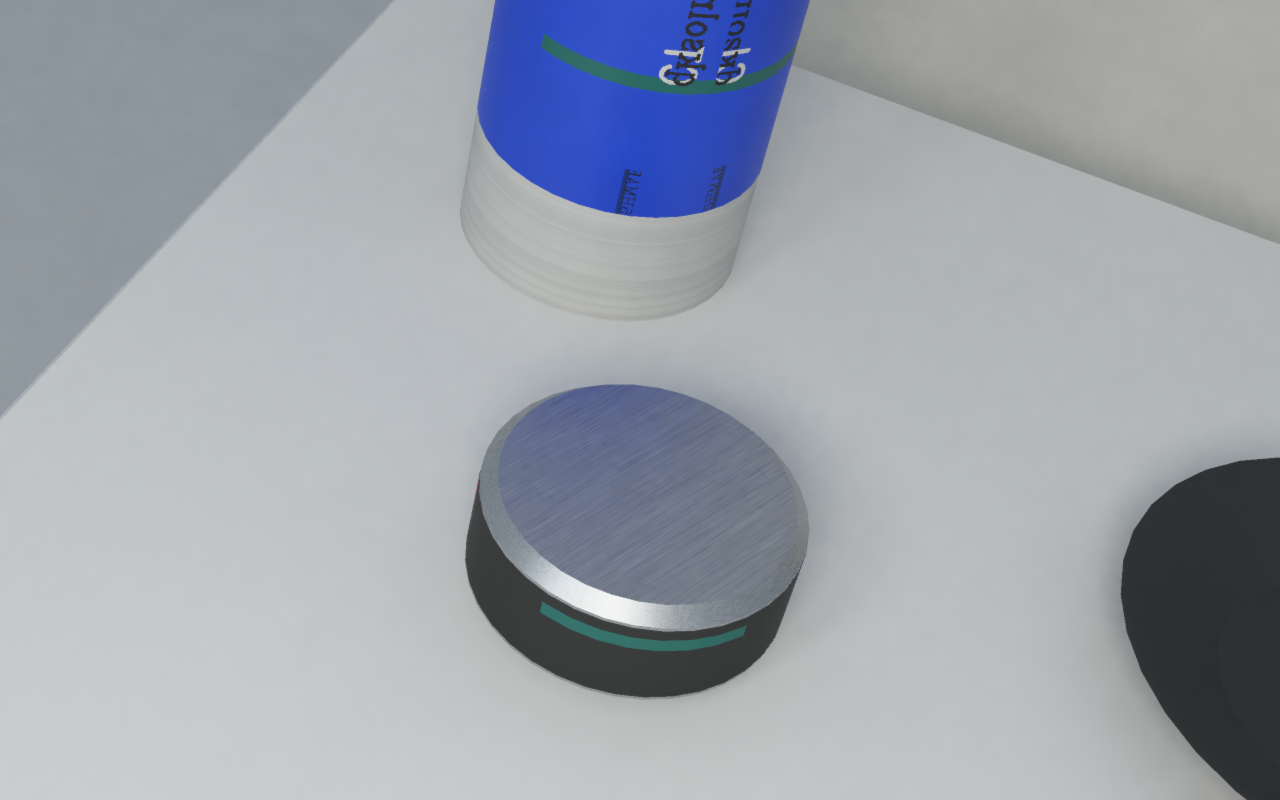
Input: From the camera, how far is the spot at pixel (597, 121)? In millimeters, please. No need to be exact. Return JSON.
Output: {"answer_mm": 579}
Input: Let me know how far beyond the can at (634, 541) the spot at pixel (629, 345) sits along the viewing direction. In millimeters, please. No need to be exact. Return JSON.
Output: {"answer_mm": 107}
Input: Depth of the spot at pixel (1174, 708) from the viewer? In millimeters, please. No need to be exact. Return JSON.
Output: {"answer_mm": 526}
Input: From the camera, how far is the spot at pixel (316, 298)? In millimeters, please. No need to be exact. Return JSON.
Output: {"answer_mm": 608}
